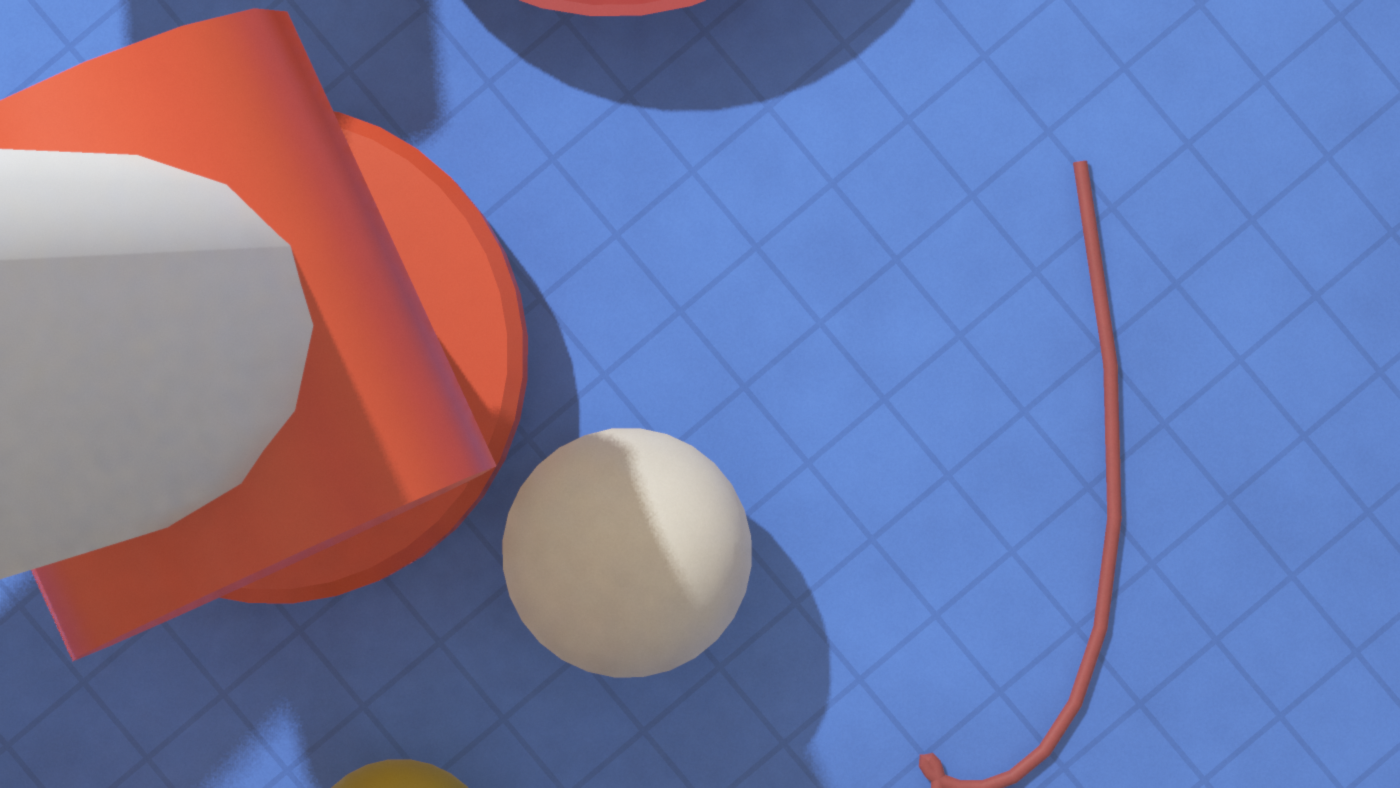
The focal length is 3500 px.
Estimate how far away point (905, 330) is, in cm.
96.9
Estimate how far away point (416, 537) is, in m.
0.93
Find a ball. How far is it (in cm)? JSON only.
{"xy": [627, 552], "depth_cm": 90.1}
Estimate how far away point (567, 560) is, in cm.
90.5
